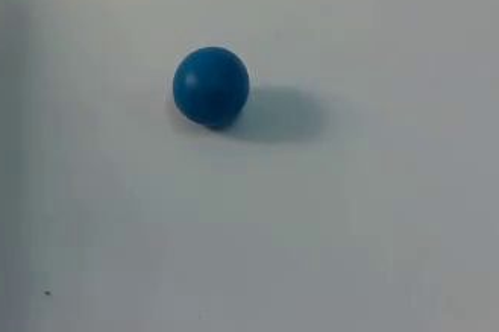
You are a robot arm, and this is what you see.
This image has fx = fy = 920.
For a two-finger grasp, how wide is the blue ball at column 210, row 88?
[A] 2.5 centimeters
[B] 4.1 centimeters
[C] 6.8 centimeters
[B] 4.1 centimeters

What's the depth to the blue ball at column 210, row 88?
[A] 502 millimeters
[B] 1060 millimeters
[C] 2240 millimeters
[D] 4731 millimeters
[A] 502 millimeters

